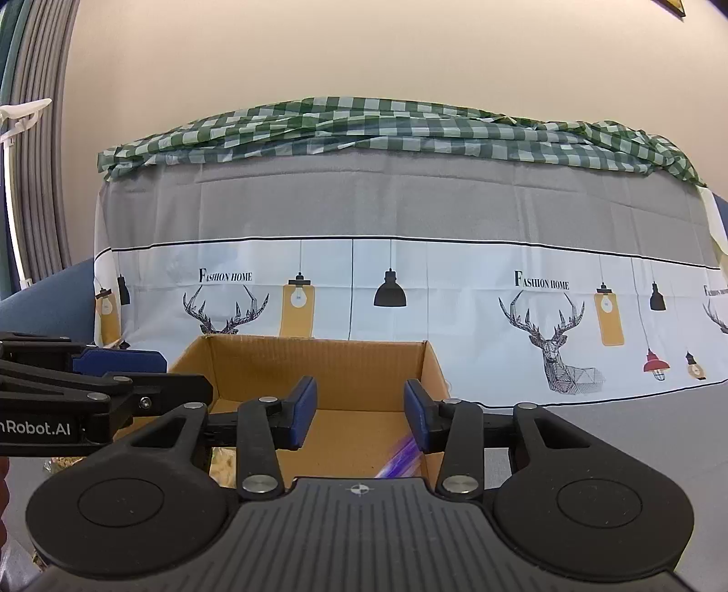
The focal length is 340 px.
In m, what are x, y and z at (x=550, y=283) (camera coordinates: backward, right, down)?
(-0.573, 0.358, -0.044)

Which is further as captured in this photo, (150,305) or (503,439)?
(150,305)

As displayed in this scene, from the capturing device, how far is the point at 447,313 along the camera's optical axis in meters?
0.58

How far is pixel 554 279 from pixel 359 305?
14.77 inches

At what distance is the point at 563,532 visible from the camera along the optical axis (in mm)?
39

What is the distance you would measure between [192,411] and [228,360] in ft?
1.11

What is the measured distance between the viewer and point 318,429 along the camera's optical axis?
390 millimetres

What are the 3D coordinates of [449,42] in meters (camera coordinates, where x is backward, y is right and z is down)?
(-0.639, 0.221, -0.656)

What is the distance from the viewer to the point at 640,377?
466 mm

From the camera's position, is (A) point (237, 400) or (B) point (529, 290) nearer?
(A) point (237, 400)

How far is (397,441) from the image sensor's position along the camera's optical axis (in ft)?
1.21

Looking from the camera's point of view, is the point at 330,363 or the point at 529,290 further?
the point at 529,290

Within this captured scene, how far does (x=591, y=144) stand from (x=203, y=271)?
901 mm

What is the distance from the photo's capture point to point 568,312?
556 millimetres

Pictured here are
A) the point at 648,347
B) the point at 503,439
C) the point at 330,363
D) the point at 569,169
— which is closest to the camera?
the point at 503,439

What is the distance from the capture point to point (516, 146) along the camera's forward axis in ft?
1.91

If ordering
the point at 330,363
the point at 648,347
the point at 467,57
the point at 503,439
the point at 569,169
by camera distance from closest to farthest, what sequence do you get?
1. the point at 503,439
2. the point at 330,363
3. the point at 648,347
4. the point at 569,169
5. the point at 467,57

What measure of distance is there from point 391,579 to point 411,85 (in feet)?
2.85

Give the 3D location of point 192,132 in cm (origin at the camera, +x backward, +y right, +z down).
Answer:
(-56.1, -33.8, -34.9)

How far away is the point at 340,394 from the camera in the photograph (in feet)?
1.35

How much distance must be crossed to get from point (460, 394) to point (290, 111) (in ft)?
2.28

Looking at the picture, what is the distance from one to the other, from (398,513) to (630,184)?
89.3cm

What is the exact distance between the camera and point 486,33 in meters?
0.62
